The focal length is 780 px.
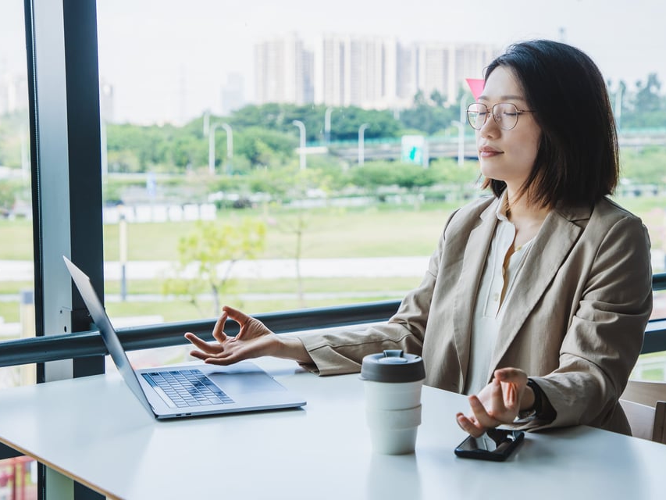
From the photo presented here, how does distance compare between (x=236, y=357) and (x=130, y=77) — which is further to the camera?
(x=130, y=77)

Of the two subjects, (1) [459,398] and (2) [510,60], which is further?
(2) [510,60]

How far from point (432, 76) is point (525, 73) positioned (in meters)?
5.87

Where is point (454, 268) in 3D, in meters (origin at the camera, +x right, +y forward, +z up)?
(0.31, 1.98, -0.05)

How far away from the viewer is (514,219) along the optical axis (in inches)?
76.7

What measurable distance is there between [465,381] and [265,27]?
6.95 m

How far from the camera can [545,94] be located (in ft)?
5.95

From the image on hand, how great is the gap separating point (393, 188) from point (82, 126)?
277 inches

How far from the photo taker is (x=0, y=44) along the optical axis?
7.36 ft

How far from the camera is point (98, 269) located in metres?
2.02

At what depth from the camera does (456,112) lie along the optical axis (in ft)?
26.7

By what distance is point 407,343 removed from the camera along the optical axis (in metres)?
1.97

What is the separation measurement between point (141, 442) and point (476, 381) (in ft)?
2.80

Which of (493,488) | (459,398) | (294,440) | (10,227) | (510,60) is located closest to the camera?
(493,488)

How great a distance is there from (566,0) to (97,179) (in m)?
4.04

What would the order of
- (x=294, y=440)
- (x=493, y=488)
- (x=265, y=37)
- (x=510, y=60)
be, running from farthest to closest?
(x=265, y=37) → (x=510, y=60) → (x=294, y=440) → (x=493, y=488)

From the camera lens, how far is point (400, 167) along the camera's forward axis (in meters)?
8.79

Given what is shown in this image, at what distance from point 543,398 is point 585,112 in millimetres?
781

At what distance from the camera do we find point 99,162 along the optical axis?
203 centimetres

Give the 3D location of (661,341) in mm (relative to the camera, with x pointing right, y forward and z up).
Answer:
(1317, 3124, -368)

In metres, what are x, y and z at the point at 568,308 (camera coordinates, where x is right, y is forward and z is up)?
(0.51, 1.70, -0.13)

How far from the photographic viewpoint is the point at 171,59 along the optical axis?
7.92 metres

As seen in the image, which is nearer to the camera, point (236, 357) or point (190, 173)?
point (236, 357)
